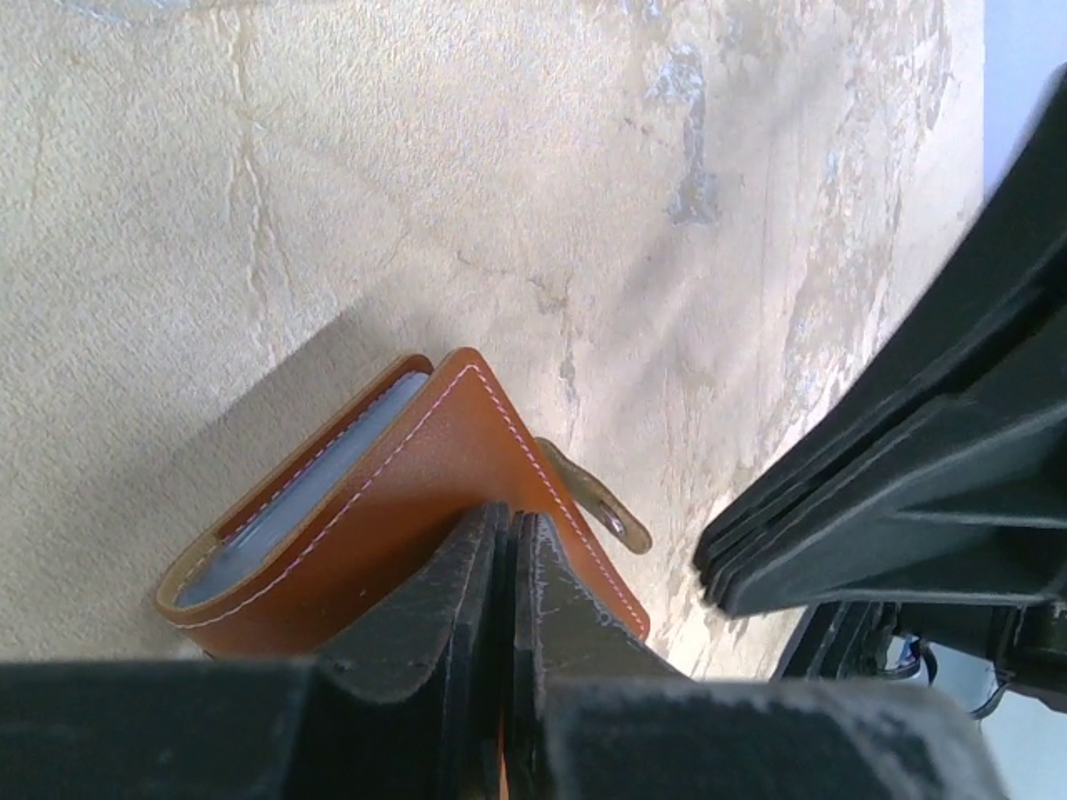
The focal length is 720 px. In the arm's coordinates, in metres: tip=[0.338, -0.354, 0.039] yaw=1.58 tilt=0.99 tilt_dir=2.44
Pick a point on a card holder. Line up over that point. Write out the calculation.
Card holder: at (425, 450)
Where the gripper would land: (415, 491)
Gap right in the picture ≈ -0.017 m
Gap up in the picture ≈ 0.017 m
Picture right, in the arm's axes = (cos(yaw), sin(yaw)) = (cos(1.58), sin(1.58)) = (-0.009, 1.000)
Picture up, in the arm's axes = (-sin(yaw), cos(yaw)) = (-1.000, -0.009)
Move = gap right × picture right + gap up × picture up = -0.017 × (-0.009, 1.000) + 0.017 × (-1.000, -0.009) = (-0.017, -0.017) m
Target = tip + move = (0.338, -0.354) + (-0.017, -0.017) = (0.321, -0.371) m
Length of the move = √((-0.017)² + (-0.017)²) = 0.024 m
Lined up to begin with (within 0.02 m)? 0.024 ≥ 0.02, so no
